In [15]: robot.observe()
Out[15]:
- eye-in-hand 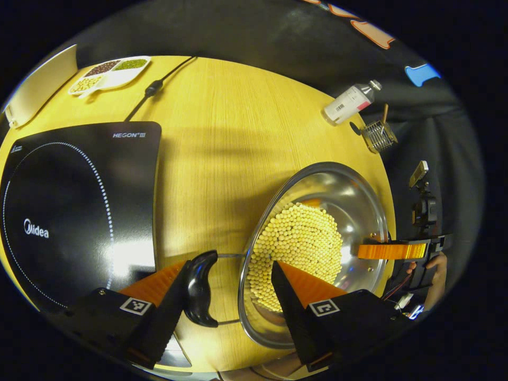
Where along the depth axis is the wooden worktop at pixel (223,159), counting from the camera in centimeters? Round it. That's 21 cm.
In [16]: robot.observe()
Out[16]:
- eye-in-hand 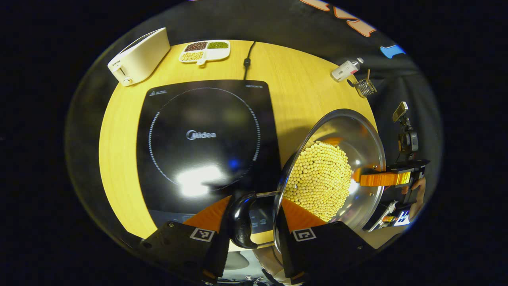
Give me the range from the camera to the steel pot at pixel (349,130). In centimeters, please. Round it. 17 cm, roughly.
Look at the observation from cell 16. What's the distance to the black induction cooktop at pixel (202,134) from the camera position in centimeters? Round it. The black induction cooktop at pixel (202,134) sits about 20 cm away.
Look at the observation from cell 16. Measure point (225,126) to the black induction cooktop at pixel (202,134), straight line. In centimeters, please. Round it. Around 4 cm, point to point.
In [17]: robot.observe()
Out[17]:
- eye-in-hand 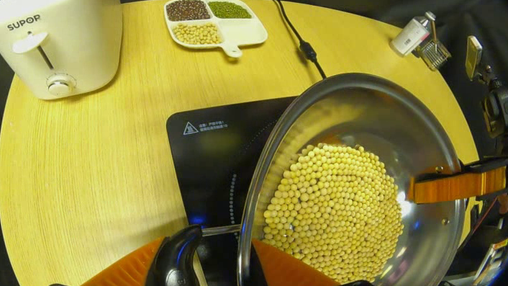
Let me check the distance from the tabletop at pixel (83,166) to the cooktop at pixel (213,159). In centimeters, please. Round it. I get 15 cm.
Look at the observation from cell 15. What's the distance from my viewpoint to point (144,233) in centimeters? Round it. I'd say 11 cm.
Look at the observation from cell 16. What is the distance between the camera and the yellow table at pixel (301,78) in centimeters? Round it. 34 cm from the camera.
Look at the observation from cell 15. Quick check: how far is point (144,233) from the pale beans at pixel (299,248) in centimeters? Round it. Around 19 cm.
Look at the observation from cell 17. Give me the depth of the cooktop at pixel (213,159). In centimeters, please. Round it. Roughly 20 cm.
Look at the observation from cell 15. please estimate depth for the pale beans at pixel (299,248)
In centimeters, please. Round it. Around 21 cm.
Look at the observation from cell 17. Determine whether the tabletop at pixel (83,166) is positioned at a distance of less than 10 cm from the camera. nope
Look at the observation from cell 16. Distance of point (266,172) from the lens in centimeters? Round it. Its depth is about 21 cm.
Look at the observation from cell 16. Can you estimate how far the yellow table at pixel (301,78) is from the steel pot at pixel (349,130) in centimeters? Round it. Roughly 28 cm in a straight line.
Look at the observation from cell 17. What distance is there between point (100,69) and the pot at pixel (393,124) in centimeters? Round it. ~33 cm
